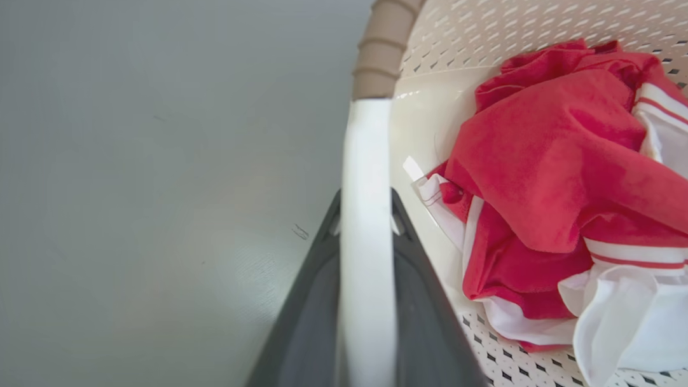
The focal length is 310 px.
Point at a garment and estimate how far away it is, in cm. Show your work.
Position in the image: (589, 187)
Edges: (520, 55), (661, 370)
Size in pixels = sqrt((661 - 520)^2 + (370 - 55)^2) = 345 px
True size: about 18.2 cm
Depth = focal length * true size / size in pixels = 310 * 18.2 / 345 = 16.4 cm
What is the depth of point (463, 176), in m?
0.18
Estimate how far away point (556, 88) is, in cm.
15.0
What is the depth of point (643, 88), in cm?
15.2
